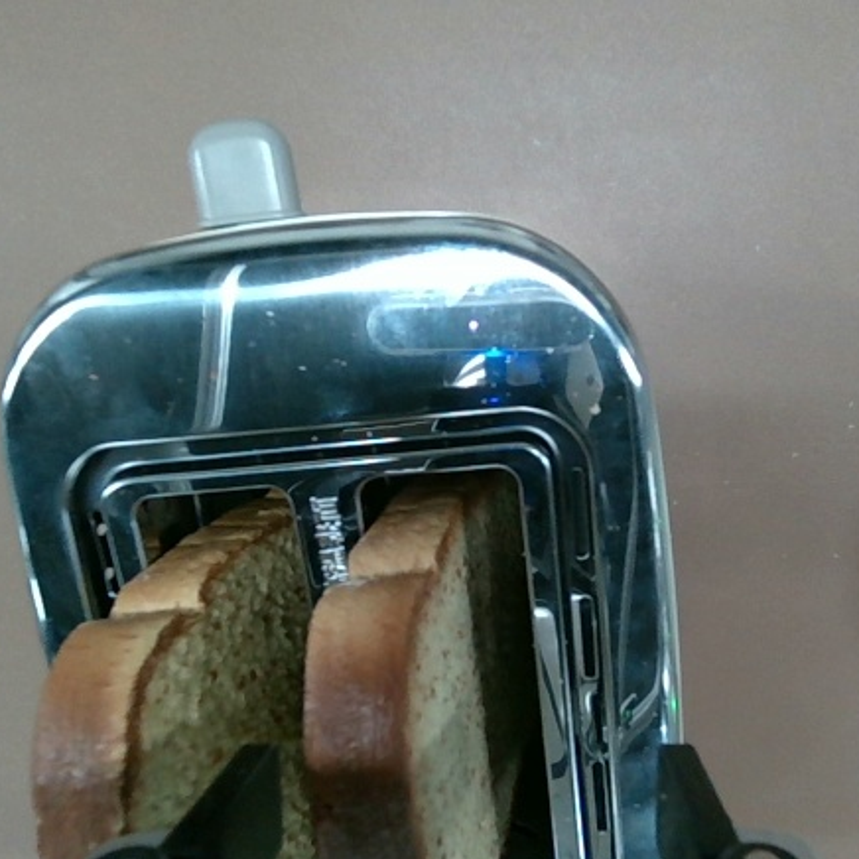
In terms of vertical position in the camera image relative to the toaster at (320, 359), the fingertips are further down.
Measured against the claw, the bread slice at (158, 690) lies left.
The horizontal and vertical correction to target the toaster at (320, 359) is 0.03 meters left and 0.09 meters up.
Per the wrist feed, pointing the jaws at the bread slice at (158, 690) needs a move up.
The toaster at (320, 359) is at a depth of 0.16 meters.
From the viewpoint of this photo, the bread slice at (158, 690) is 0.15 meters away.
